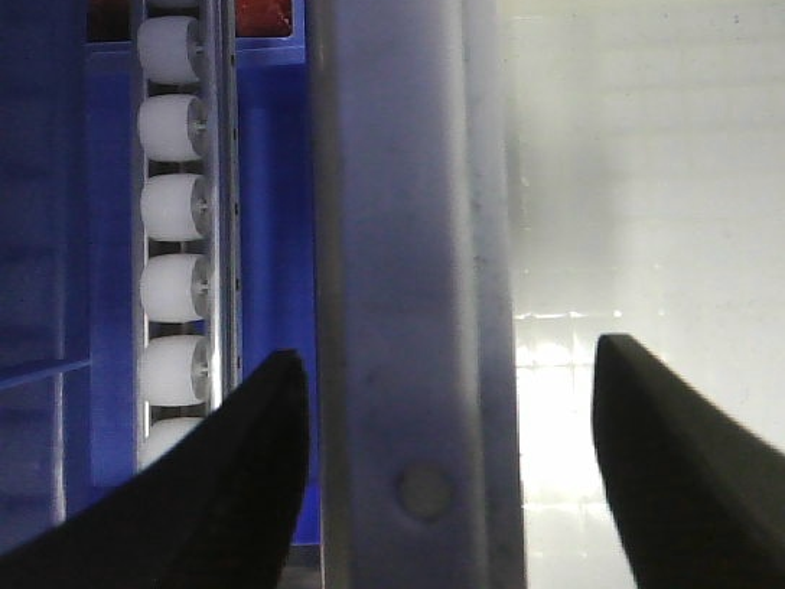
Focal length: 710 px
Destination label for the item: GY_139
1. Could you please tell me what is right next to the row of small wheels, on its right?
A metal rail runs right next to the wheels, with a strip of blue surface beyond it.
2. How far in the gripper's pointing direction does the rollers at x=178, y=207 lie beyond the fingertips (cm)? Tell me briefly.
19.3 cm forward.
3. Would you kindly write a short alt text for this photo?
Close-up view between two dark gripper fingers of a long greyish bar, with white rollers and blue surfaces on the left and a shiny pale surface on the right.
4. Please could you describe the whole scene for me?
A long, blurry grey-lavender object runs down the middle of the view, with a dark gripper finger on either side near the bottom. To the left are blue surfaces and a column of white rollers in a metal track, with a bit of red at the top. To the right is a glossy, pale surface with grid-like lines and a bright reflection.
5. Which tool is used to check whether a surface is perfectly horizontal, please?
A spirit level
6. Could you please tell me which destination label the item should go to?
The item should go to GY_139.
